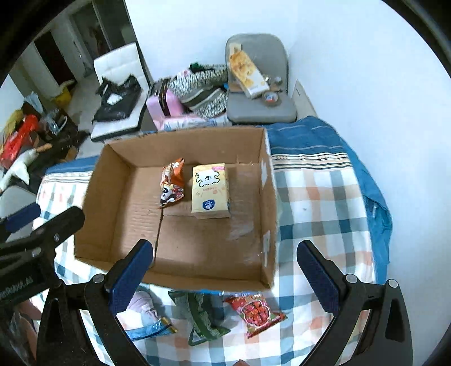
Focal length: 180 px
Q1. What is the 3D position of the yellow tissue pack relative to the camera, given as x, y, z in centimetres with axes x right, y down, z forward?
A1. (-2.2, 0.5, 29.2)

